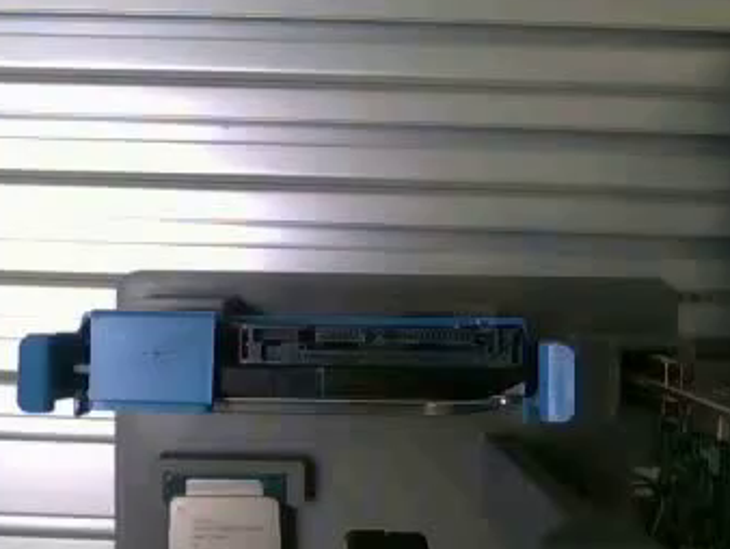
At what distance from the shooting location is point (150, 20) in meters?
0.335

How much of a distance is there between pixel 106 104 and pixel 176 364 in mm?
192

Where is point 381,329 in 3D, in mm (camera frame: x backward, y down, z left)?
(-183, 12, -3)

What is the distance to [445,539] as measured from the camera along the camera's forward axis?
1.081 ft

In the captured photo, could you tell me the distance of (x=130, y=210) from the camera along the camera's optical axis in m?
0.334

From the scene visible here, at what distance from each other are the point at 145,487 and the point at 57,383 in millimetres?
167

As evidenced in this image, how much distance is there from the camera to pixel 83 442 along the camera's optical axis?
332 mm

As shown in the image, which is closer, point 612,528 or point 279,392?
point 279,392

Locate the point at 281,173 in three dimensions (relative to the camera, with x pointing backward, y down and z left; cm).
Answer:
(-33.6, -3.9, 3.3)

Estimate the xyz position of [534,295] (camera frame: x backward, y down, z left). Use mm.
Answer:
(-335, 8, -65)

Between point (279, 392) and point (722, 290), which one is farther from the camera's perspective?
point (722, 290)

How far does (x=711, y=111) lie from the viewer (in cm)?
34.2

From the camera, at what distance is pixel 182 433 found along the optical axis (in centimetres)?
32.6

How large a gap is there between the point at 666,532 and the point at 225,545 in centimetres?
15.7

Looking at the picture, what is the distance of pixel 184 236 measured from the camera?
0.334 m

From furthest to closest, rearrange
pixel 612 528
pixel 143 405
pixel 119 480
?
pixel 119 480 → pixel 612 528 → pixel 143 405

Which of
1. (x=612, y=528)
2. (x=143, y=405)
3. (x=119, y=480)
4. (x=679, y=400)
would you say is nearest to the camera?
(x=143, y=405)

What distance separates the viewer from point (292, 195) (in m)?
0.336

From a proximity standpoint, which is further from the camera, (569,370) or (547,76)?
(547,76)

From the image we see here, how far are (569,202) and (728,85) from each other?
76mm

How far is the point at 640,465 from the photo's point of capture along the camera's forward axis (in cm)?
31.3

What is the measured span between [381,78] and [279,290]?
0.092 m

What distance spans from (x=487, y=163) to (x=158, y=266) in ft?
0.444
